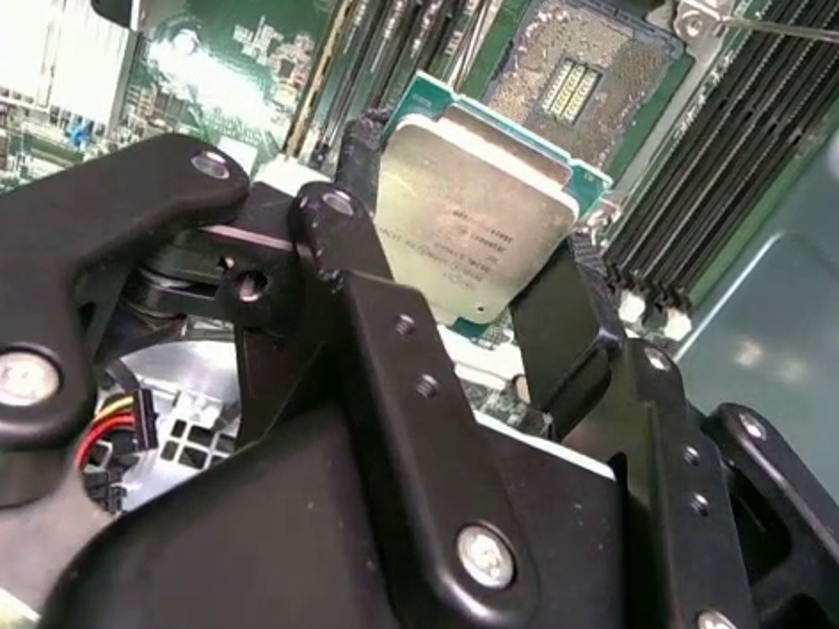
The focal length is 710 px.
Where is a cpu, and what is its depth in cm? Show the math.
Location: (470, 207)
Endpoints: (378, 165), (547, 261)
Apparent size = sqrt((547 - 378)**2 + (261 - 165)**2) = 194 px
Real size ~ 4.2 cm
Distance from the camera = focal length * real size / apparent size = 710 * 4.2 / 194 = 15.4 cm
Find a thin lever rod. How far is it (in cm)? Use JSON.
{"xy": [813, 34], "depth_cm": 21.9}
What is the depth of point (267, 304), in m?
0.109
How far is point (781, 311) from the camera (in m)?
0.237
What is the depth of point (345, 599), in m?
0.060
